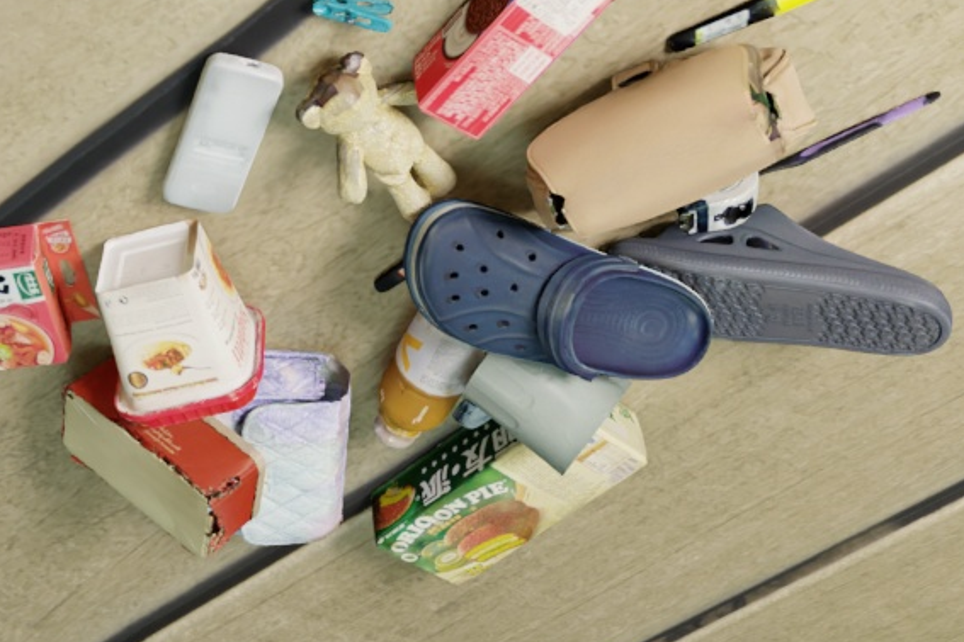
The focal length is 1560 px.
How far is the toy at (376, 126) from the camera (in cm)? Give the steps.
Edges: (333, 61), (417, 215)
Physical size ≈ 12.5 cm
Size in pixels = sqrt((417 - 333)^2 + (215 - 61)^2) = 175 px
Distance = focal length * physical size / size in pixels = 1560 * 12.5 / 175 = 111.4 cm
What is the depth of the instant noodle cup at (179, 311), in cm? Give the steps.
Edges: (181, 221), (181, 422)
Physical size ≈ 15.3 cm
Size in pixels = 422 - 221 = 201 px
Distance = focal length * physical size / size in pixels = 1560 * 15.3 / 201 = 118.7 cm
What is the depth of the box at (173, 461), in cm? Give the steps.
Edges: (71, 382), (247, 523)
Physical size ≈ 17.9 cm
Size in pixels = sqrt((247 - 71)^2 + (523 - 382)^2) = 226 px
Distance = focal length * physical size / size in pixels = 1560 * 17.9 / 226 = 123.6 cm
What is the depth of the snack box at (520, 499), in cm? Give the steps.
Edges: (391, 554), (623, 404)
Physical size ≈ 24.8 cm
Size in pixels = sqrt((623 - 391)^2 + (554 - 404)^2) = 276 px
Distance = focal length * physical size / size in pixels = 1560 * 24.8 / 276 = 140.2 cm
